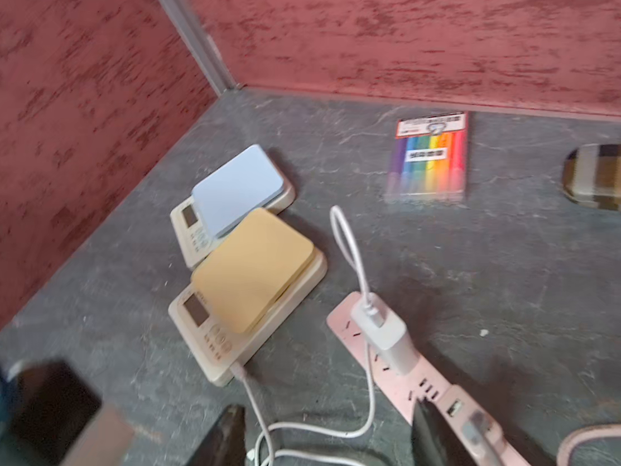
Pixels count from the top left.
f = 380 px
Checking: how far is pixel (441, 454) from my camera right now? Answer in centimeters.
7.8 cm
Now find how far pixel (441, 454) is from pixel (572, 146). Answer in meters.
0.453 m
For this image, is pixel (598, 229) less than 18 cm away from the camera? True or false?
False
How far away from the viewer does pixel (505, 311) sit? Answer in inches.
13.6 in
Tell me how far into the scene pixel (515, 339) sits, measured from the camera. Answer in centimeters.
33.0 cm
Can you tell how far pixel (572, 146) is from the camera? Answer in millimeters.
414 mm
